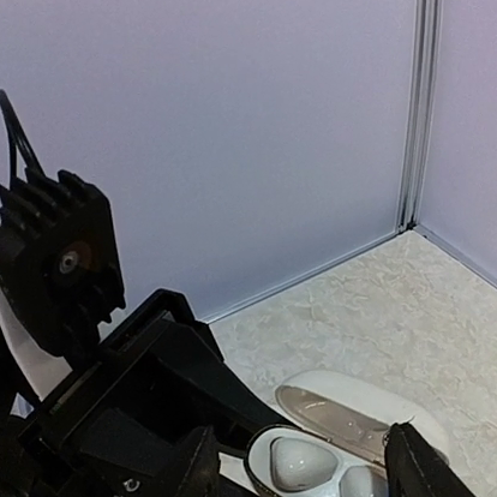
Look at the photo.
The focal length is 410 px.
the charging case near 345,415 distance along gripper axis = 1 cm
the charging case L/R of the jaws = right
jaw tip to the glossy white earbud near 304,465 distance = 1 cm
